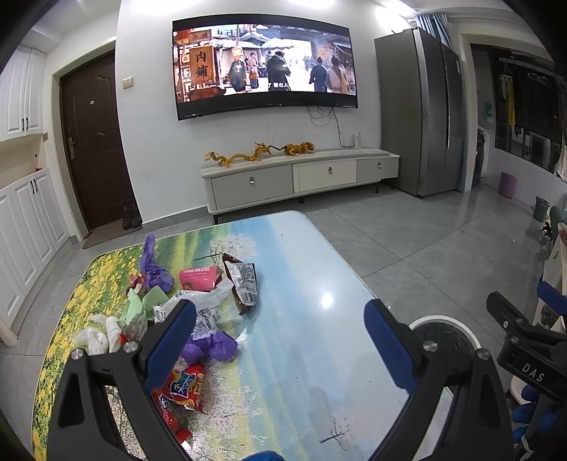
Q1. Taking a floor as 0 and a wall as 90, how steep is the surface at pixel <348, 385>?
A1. 0°

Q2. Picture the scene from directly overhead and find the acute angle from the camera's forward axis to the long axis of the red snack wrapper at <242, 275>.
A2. 21°

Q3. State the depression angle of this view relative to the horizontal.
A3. 29°

